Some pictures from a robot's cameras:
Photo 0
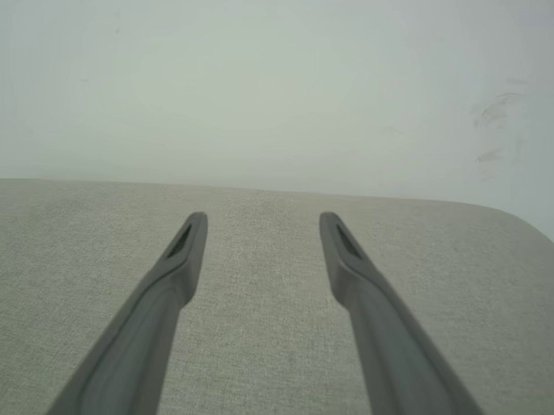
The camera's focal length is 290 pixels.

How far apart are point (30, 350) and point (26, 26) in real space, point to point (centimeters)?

67.2

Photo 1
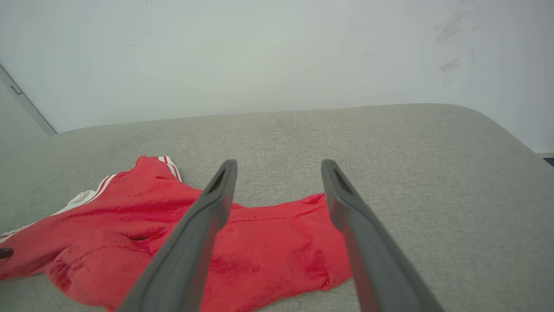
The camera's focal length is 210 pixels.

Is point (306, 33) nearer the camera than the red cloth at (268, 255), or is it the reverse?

red cloth at (268, 255)

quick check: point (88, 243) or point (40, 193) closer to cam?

point (88, 243)

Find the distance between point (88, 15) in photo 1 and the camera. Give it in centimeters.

55.1

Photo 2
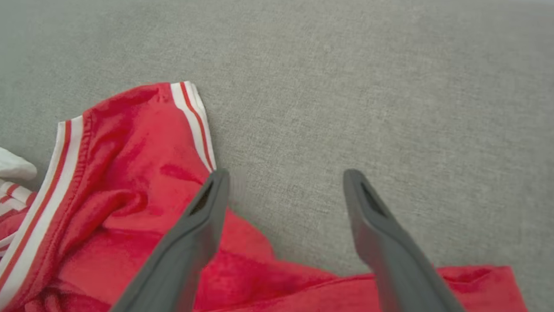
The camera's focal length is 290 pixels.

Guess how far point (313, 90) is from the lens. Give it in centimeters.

23.2

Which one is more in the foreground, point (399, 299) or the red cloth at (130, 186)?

point (399, 299)

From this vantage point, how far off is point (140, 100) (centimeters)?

22.7

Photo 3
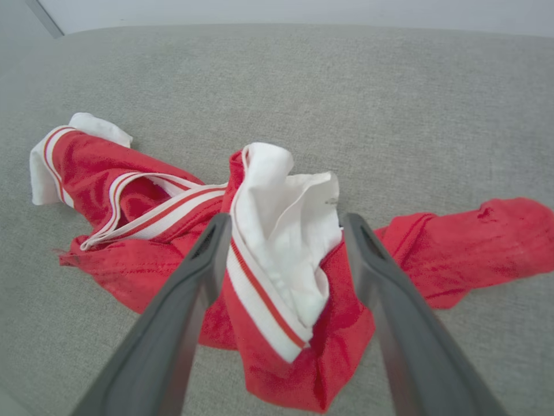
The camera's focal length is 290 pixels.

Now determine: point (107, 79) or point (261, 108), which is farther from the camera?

point (107, 79)

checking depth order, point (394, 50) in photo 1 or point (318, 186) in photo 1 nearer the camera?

point (318, 186) in photo 1

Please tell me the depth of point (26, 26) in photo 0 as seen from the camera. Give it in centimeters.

52.8

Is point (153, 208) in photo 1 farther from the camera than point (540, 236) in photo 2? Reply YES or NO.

YES

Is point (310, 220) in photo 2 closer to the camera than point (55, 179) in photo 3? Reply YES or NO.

YES

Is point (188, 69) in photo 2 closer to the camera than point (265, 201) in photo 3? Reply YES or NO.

NO

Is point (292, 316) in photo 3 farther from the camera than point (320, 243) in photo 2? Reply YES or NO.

NO

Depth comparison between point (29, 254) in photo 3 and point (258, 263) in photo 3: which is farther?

point (29, 254) in photo 3

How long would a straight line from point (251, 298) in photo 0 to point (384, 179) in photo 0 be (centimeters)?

46.7

